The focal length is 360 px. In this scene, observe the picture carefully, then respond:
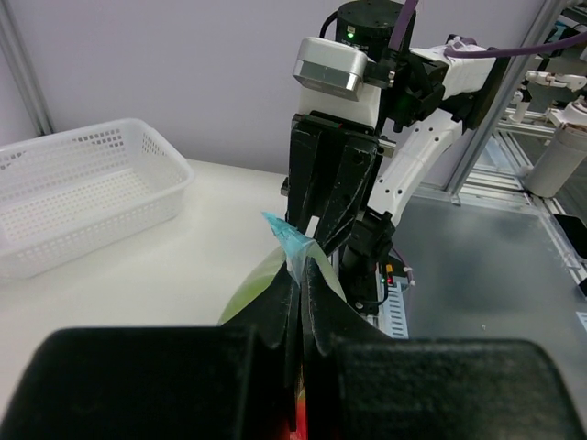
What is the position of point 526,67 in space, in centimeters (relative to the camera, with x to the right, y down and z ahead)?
(44.6, -30.0, 69.3)

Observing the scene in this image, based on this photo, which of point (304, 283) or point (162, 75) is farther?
point (162, 75)

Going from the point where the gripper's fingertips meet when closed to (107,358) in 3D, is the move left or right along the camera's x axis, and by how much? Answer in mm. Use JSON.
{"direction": "left", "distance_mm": 18}

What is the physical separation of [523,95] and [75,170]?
1.331 m

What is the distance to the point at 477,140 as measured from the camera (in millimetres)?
794

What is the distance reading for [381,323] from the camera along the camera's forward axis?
59.5 cm

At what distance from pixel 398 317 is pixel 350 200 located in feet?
1.321

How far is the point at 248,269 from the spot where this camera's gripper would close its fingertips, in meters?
0.508

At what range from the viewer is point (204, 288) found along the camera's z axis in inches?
23.76

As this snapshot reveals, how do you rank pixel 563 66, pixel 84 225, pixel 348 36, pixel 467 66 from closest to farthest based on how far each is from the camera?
pixel 348 36 → pixel 467 66 → pixel 84 225 → pixel 563 66

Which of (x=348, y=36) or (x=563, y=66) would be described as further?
(x=563, y=66)

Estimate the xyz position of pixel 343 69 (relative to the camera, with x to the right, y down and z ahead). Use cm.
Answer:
(2.7, -9.2, 21.7)

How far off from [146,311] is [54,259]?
0.572 ft

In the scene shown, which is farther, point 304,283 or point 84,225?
point 84,225

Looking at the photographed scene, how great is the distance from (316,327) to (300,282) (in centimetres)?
3.7

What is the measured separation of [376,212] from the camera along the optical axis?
0.555 m

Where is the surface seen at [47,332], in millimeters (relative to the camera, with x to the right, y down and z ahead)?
(-364, 162, 514)

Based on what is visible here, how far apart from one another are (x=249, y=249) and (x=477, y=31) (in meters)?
0.598

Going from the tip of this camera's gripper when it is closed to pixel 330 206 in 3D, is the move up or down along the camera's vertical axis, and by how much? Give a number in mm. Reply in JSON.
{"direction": "up", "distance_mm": 30}

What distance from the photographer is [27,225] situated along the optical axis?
644 millimetres

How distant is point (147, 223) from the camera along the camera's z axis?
26.08 inches

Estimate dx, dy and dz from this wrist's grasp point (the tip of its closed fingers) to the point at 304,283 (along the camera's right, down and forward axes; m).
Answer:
(0.001, 0.000, -0.037)

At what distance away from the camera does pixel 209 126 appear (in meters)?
0.834

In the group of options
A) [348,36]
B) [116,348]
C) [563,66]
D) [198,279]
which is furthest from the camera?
[563,66]

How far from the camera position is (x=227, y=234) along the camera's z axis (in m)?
0.698

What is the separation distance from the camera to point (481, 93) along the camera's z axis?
52.2 centimetres

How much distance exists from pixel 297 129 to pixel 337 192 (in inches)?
2.16
